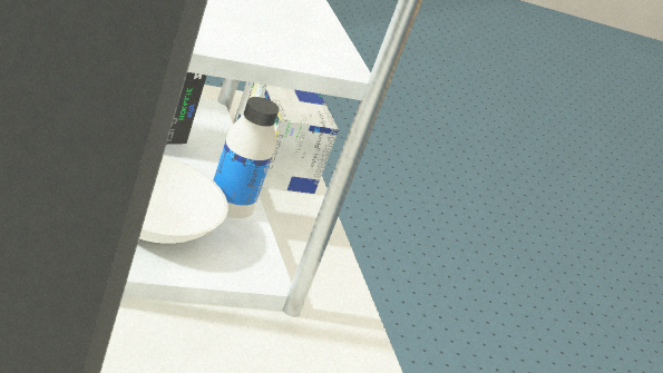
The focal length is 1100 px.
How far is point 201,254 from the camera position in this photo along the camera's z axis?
37.67 inches

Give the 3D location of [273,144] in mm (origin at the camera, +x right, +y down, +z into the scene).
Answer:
(-53, -38, 998)

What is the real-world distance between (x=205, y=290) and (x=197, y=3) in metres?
0.46

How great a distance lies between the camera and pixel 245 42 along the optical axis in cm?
83.6

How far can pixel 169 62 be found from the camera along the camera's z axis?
1.657 feet

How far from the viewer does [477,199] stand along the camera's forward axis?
2617 mm

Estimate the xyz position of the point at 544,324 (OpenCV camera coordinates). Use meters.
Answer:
(0.429, 0.279, 2.250)

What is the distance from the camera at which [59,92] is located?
1.692ft

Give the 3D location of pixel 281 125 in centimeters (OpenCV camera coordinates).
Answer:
(-4.9, -6.0, 107.9)

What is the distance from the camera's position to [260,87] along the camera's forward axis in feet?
3.75

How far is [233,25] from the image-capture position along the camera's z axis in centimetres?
85.8

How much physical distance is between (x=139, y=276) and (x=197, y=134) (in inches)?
10.45

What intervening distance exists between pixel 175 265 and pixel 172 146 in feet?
0.65

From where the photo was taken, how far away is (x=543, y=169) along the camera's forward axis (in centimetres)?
287.7

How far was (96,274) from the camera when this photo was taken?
56.5 centimetres
